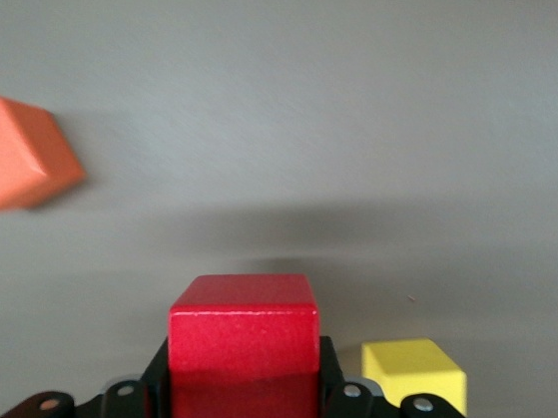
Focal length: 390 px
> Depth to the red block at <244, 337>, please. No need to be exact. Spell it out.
thirteen centimetres
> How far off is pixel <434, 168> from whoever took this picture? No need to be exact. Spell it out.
twenty-seven centimetres
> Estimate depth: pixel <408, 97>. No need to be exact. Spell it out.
twenty-six centimetres
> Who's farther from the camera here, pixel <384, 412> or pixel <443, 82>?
pixel <443, 82>
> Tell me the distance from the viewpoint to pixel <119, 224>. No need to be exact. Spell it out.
twenty-six centimetres
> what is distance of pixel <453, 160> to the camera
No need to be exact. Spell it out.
twenty-seven centimetres
